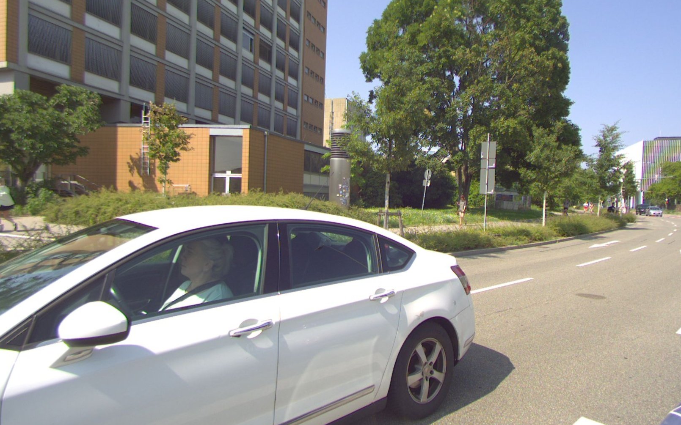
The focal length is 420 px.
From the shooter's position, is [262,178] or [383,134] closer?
[383,134]

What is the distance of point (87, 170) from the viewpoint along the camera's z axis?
26.2 meters

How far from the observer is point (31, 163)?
22890 mm

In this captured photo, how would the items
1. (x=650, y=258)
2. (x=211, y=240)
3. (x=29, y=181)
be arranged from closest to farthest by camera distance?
(x=211, y=240), (x=650, y=258), (x=29, y=181)

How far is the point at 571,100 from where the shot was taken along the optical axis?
2862cm

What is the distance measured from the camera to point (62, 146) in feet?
68.8

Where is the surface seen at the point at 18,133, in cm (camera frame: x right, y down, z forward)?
(-1536, -363, 2020)

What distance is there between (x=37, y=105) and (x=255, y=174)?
11.9 meters

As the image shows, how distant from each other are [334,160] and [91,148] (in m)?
16.9

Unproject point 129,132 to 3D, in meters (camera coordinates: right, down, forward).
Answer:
(-12.63, -4.61, 25.31)

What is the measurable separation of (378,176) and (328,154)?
52.7 ft

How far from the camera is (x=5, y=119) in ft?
67.5

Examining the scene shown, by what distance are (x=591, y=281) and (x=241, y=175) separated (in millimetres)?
18873

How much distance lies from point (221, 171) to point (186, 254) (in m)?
22.7

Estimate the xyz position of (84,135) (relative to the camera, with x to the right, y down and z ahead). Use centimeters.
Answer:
(-1584, -459, 2610)

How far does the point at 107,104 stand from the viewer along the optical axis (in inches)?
1167

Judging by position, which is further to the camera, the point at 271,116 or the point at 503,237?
the point at 271,116

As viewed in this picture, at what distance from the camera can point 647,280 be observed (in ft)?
28.0

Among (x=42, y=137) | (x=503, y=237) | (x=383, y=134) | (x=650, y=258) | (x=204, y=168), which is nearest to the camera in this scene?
(x=383, y=134)

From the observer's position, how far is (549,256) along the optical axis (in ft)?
41.0

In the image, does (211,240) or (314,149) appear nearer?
(211,240)

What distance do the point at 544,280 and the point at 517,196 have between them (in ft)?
125

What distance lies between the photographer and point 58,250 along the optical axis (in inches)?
112
